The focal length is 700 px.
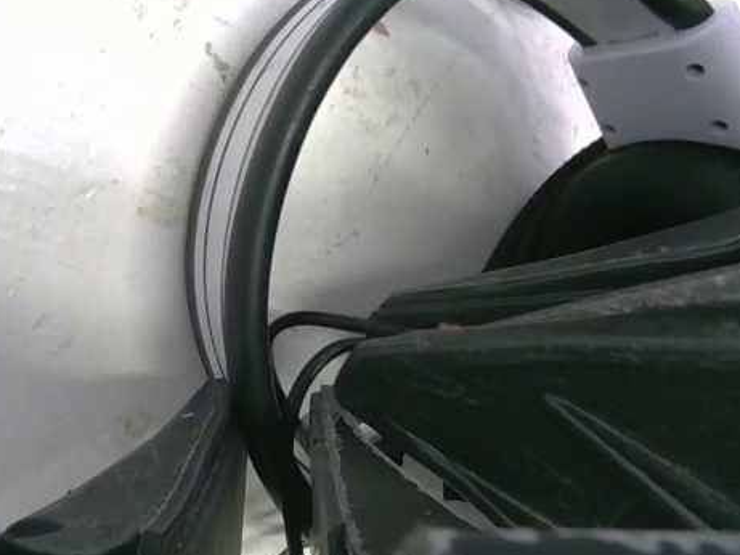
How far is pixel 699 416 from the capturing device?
0.099 m

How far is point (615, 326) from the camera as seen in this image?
0.103m

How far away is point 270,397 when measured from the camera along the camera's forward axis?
5.06 inches

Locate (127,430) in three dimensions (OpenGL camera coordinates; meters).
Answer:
(-0.052, -0.033, -0.144)

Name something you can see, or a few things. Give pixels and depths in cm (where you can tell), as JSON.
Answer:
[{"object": "thin black cable", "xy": [312, 320]}, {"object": "headband", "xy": [239, 231], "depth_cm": 12.2}]

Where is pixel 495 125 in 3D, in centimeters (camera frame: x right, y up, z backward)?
(3.6, 4.4, -21.1)

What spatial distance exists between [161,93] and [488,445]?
92mm

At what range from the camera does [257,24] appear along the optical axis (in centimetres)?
15.2

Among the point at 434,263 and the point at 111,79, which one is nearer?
the point at 111,79

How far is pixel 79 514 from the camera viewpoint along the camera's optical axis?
0.238 ft

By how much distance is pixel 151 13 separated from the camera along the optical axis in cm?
13.5

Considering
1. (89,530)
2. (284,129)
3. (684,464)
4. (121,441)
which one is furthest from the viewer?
(121,441)

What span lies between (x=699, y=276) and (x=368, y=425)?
0.188 ft

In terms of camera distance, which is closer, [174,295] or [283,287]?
[174,295]

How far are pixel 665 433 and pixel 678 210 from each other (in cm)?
9.7

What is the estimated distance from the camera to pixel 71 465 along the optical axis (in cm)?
13.6

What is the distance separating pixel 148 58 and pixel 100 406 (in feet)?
0.234

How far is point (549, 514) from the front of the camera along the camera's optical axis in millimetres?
112
